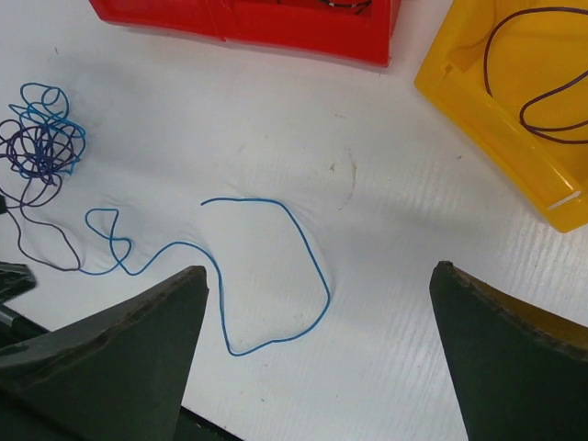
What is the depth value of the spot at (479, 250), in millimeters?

246 millimeters

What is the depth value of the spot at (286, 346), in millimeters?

307 millimeters

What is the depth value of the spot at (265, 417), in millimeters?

319 millimeters

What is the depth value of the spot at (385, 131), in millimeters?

266 millimeters

